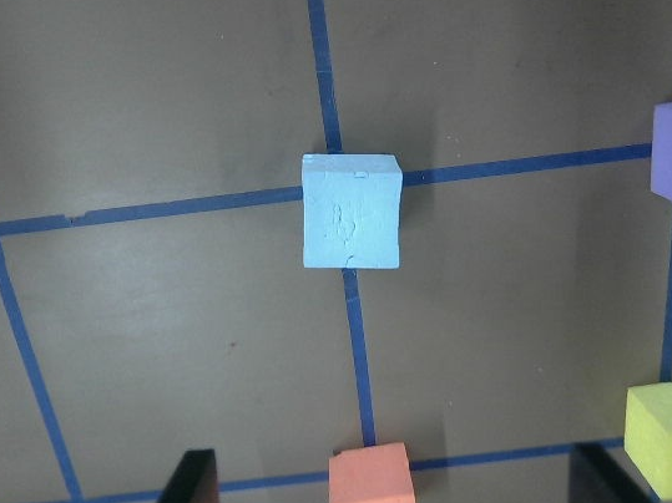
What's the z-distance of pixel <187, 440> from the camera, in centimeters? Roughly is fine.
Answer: 46 cm
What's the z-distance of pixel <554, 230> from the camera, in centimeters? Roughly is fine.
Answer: 41 cm
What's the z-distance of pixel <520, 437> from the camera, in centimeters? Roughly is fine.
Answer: 47 cm
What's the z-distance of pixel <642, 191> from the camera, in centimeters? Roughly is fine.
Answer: 40 cm
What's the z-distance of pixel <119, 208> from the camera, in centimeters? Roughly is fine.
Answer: 40 cm
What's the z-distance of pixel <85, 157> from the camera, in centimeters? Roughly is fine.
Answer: 39 cm
